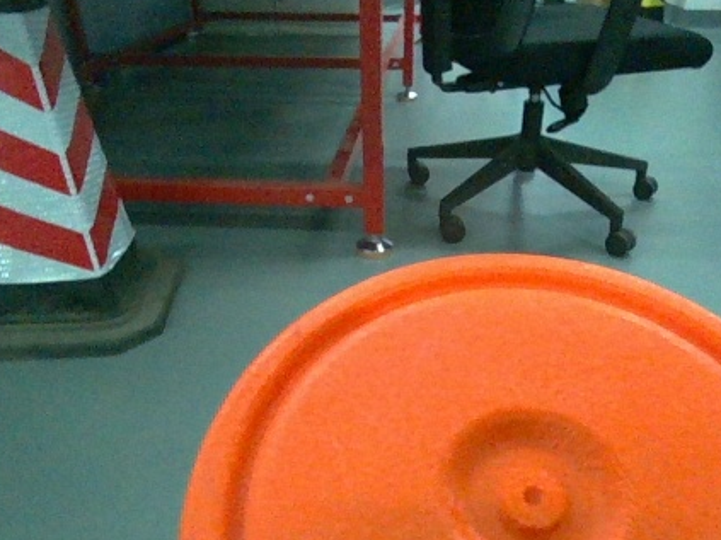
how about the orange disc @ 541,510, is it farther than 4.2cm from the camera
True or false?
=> True.
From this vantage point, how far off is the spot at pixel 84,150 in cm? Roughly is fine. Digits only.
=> 120
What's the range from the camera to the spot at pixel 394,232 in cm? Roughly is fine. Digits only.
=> 160
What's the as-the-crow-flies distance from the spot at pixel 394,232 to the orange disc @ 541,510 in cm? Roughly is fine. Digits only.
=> 153
